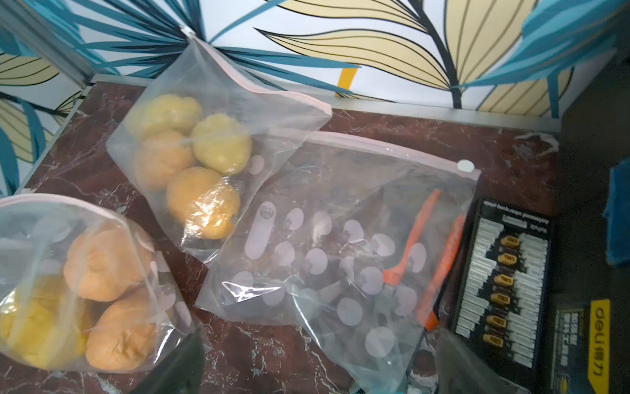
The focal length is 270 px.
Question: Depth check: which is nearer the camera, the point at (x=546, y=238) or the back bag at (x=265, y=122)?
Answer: point at (x=546, y=238)

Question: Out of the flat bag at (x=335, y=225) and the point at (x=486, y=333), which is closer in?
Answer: point at (x=486, y=333)

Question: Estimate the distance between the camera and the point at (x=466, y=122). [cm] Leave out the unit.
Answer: 33.8

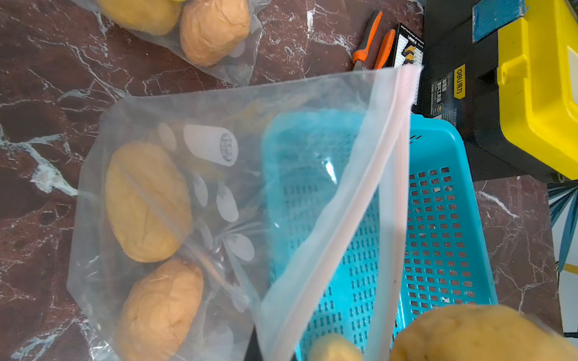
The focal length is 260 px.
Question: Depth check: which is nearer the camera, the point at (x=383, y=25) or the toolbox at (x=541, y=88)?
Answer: toolbox at (x=541, y=88)

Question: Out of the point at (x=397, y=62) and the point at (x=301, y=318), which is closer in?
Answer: point at (x=301, y=318)

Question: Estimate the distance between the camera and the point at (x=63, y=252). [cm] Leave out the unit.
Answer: 21.8

